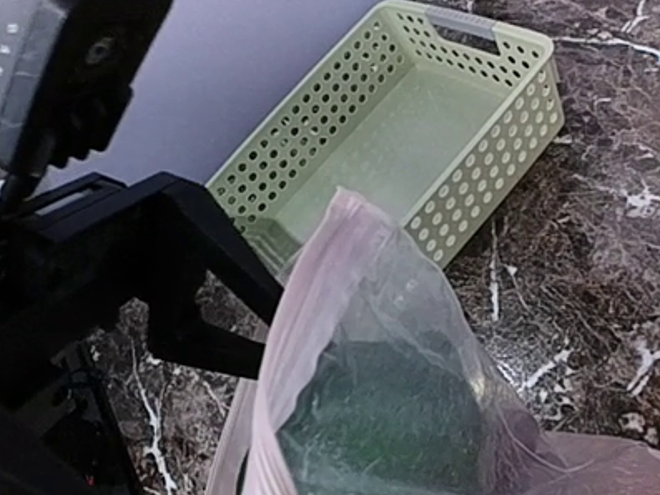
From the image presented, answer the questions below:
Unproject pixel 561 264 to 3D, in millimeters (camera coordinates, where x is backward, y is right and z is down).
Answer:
(-389, 167, 10)

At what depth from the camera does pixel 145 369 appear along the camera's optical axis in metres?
0.551

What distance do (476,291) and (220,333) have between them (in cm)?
26.5

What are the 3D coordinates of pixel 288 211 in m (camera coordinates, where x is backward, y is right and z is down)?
(-0.557, -0.041, -0.035)

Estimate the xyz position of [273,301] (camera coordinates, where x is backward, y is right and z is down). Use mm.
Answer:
(-169, -17, 16)

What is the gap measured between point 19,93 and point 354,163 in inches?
17.95

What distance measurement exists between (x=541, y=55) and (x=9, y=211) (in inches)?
15.07

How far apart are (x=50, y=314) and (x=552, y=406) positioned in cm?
30.7

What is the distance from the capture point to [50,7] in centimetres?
9.2

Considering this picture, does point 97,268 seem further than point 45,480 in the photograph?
Yes

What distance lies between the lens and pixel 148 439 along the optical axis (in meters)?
0.498

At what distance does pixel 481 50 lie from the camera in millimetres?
468

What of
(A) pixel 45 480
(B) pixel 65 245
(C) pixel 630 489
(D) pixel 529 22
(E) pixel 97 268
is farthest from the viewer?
(D) pixel 529 22

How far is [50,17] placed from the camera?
93 millimetres

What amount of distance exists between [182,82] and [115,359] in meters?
0.321

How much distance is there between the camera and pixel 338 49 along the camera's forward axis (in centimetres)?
52.2

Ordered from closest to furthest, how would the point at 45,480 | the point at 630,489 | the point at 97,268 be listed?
the point at 45,480 → the point at 97,268 → the point at 630,489

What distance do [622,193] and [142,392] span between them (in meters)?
0.472

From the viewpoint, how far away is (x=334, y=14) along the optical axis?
67.5 cm

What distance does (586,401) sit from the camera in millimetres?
331

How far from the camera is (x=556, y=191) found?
1.382ft

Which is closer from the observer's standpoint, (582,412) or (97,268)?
(97,268)

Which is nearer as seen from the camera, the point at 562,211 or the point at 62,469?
the point at 62,469
